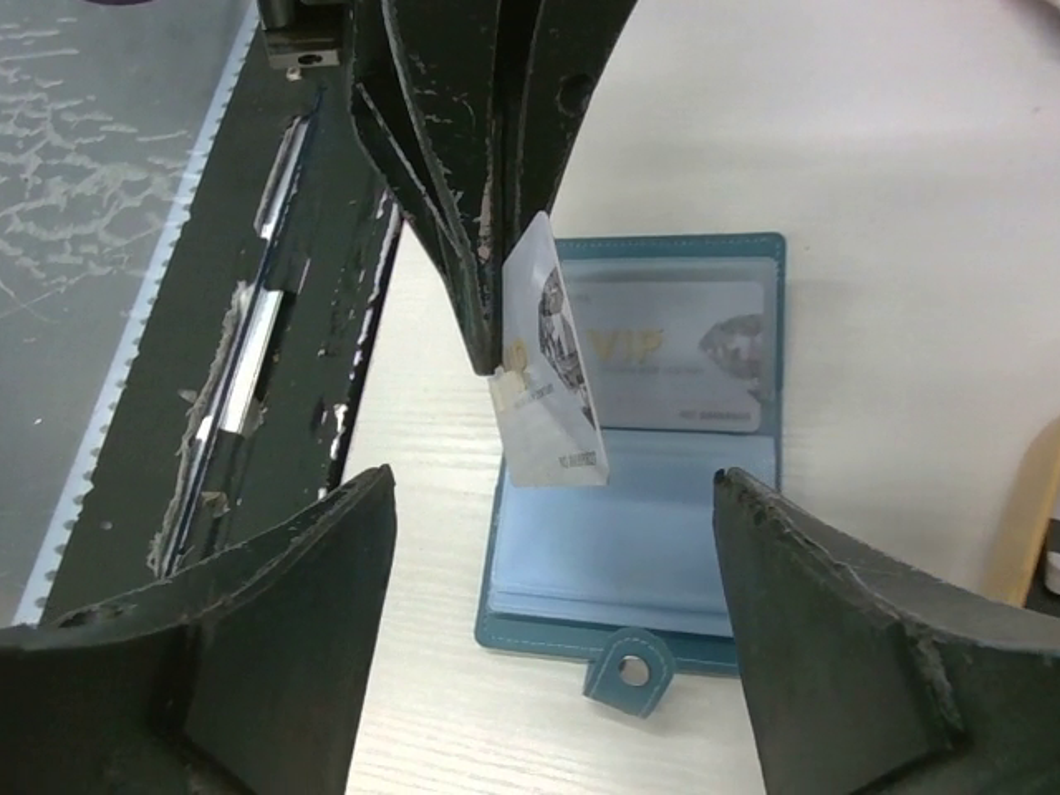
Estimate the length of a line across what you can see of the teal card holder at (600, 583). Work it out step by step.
Actual size ≈ 16.4 cm
Opposite edges: (590, 695), (692, 238)
Size in pixels = √((692 − 590)² + (695 − 238)²) = 468 px
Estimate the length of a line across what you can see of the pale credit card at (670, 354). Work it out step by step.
Actual size ≈ 5.4 cm
Opposite edges: (669, 429), (671, 281)
Size in pixels = √((671 − 669)² + (429 − 281)²) = 148 px
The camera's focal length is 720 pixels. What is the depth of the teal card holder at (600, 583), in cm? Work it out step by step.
Distance from the camera = focal length × actual size / size in pixels = 720 × 16.4 / 468 = 25.2 cm
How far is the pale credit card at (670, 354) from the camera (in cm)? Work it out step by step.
Distance from the camera = focal length × actual size / size in pixels = 720 × 5.4 / 148 = 26.3 cm
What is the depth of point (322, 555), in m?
0.102
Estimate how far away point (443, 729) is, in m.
0.247
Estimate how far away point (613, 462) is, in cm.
26.2
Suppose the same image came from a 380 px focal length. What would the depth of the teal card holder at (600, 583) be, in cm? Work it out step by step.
Distance from the camera = focal length × actual size / size in pixels = 380 × 16.4 / 468 = 13.3 cm
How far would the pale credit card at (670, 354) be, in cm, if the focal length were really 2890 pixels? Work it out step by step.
Distance from the camera = focal length × actual size / size in pixels = 2890 × 5.4 / 148 = 105.4 cm
